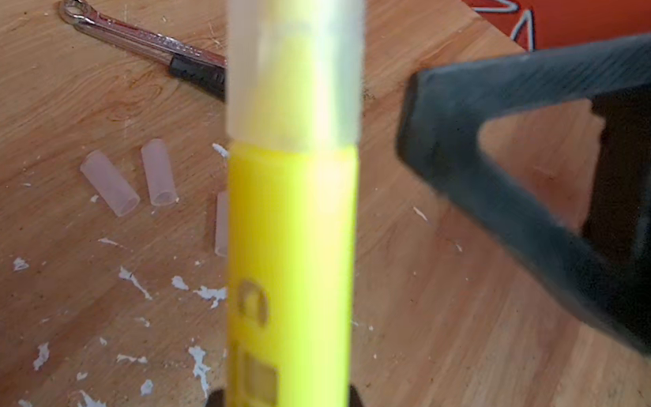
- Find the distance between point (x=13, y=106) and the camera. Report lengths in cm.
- About 29.9 centimetres
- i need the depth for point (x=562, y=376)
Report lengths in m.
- About 0.368 metres
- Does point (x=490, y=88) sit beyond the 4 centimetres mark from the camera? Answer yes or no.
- Yes
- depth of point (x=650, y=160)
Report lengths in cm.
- About 11.8 centimetres
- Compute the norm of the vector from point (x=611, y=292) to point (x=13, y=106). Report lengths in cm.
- About 31.2 centimetres
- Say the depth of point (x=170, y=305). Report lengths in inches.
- About 11.1 inches
